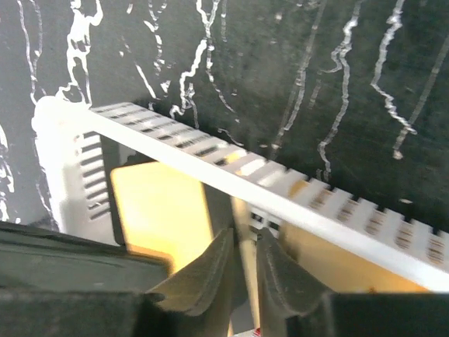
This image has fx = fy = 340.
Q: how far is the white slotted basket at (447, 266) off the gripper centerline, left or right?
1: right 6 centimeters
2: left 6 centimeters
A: 1
